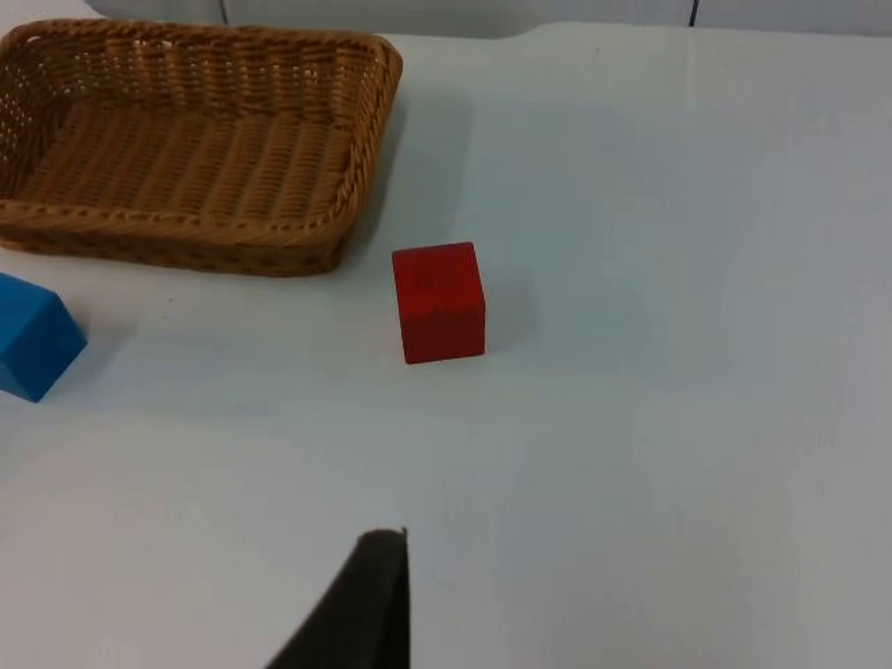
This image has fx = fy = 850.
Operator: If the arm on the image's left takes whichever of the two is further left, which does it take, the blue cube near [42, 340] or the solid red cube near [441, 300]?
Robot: the blue cube
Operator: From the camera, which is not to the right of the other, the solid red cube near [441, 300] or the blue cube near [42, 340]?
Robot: the blue cube
